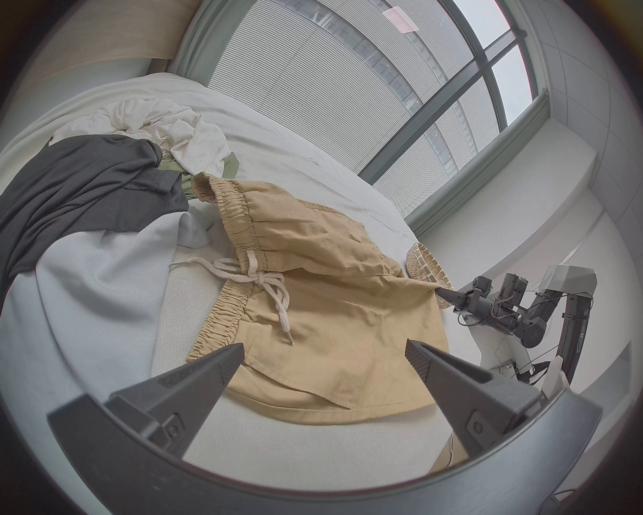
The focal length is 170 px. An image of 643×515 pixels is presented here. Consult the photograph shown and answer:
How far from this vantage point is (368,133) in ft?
3.728

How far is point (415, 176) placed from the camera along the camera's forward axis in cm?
138.1

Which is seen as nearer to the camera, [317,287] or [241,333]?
[241,333]

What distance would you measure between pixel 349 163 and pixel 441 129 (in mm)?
852

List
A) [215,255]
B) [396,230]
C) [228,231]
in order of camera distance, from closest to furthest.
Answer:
1. [228,231]
2. [215,255]
3. [396,230]

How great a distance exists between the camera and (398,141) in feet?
3.765

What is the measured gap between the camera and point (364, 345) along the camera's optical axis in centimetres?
24.6

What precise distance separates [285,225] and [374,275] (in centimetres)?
16.0

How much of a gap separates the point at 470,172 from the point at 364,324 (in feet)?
6.502

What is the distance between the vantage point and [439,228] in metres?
1.752

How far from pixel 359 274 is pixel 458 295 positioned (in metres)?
0.275

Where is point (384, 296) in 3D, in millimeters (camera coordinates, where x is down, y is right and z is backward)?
(68, 113, -290)

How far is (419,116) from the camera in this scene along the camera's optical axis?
1.006 m

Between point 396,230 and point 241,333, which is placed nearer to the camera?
point 241,333

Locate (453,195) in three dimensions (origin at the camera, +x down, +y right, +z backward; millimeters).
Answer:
(-644, 1393, -1471)

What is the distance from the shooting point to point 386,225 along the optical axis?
767 mm

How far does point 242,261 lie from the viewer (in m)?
0.174

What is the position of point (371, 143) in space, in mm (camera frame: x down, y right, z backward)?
(-913, 411, -1204)

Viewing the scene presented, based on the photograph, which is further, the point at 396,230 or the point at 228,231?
the point at 396,230

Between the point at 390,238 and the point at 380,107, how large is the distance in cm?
108.0

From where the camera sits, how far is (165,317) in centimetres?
11.6

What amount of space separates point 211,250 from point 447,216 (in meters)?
2.204

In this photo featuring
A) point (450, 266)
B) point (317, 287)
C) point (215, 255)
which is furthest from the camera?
point (450, 266)
